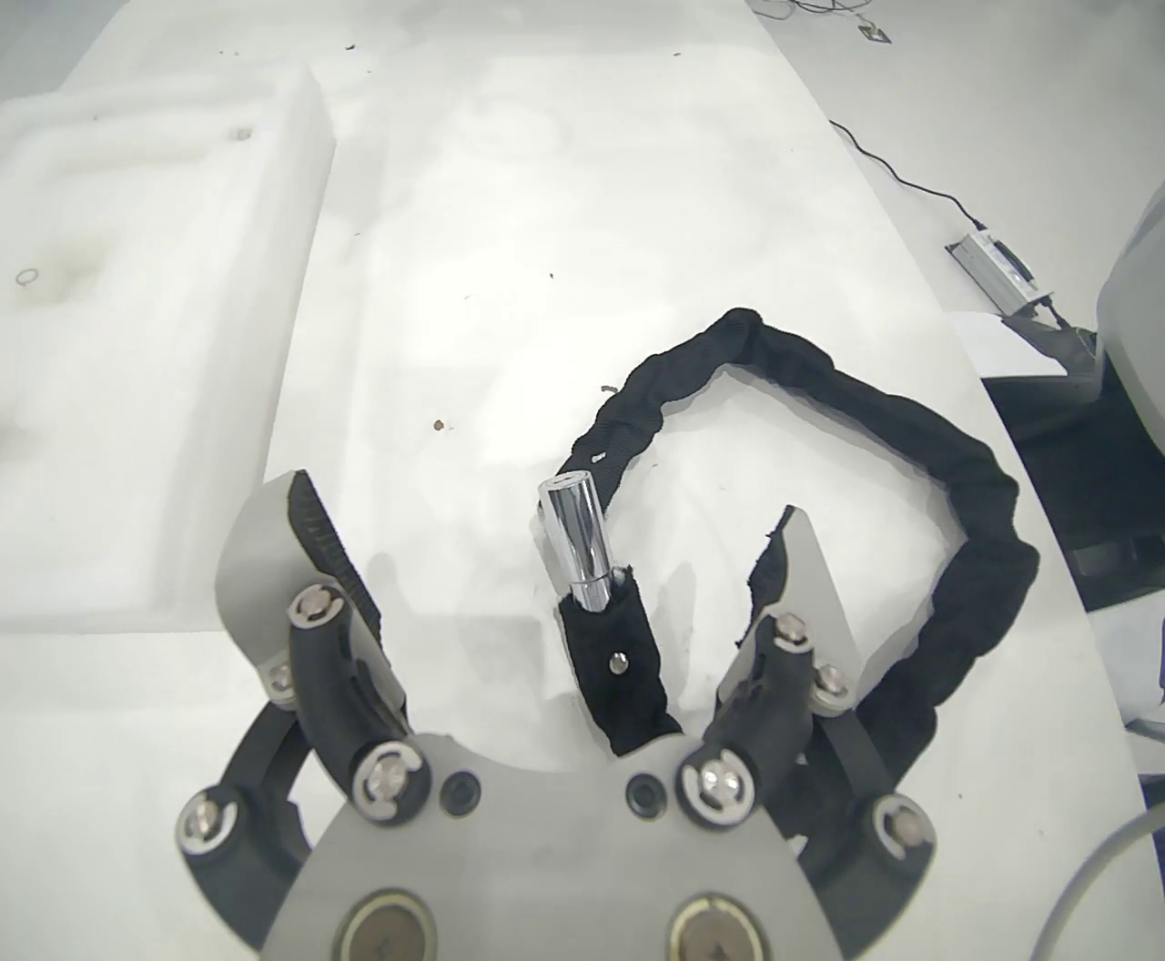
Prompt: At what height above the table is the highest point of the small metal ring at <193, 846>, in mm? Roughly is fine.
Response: Its top is 97 millimeters up.

